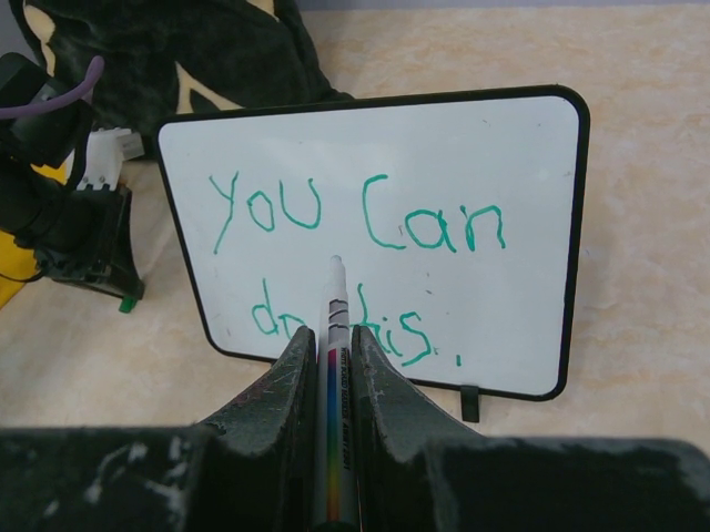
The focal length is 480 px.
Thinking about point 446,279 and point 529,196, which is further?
point 446,279

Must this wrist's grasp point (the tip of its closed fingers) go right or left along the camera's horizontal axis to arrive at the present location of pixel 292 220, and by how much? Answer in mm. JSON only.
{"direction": "left", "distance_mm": 40}

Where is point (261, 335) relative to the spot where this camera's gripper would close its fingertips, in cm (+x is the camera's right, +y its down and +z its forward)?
(-7.5, 3.8, 25.9)

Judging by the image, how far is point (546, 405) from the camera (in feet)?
1.20

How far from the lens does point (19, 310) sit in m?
0.56

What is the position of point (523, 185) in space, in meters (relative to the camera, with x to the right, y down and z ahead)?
(0.098, -0.047, 0.279)

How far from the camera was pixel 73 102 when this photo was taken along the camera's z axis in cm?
36.1

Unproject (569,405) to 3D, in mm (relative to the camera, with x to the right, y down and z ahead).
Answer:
(162, 105, 362)

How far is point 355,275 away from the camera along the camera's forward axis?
0.35 metres

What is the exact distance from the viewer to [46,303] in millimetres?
553

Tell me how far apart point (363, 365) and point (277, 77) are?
497 mm

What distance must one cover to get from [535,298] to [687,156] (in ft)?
0.88

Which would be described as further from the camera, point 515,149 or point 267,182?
point 267,182

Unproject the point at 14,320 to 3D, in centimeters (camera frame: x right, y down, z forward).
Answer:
(-39.9, 6.4, 55.2)

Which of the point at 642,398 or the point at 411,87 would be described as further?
the point at 411,87

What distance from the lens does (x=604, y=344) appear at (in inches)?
14.85

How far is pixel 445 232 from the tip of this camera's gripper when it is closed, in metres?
0.18

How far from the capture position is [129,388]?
46.6 centimetres

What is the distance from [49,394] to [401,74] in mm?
538

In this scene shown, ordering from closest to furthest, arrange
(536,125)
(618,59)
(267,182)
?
(536,125) < (267,182) < (618,59)

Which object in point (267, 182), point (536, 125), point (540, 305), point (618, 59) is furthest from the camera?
point (618, 59)

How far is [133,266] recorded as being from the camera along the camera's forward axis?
50.2 cm

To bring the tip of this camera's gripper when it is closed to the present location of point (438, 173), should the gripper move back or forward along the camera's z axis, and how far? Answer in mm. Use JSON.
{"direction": "forward", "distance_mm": 145}

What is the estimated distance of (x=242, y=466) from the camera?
0.04 meters

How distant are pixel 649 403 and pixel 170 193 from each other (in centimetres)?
39.6

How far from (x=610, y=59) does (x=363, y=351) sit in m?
0.56

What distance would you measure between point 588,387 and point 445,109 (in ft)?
0.79
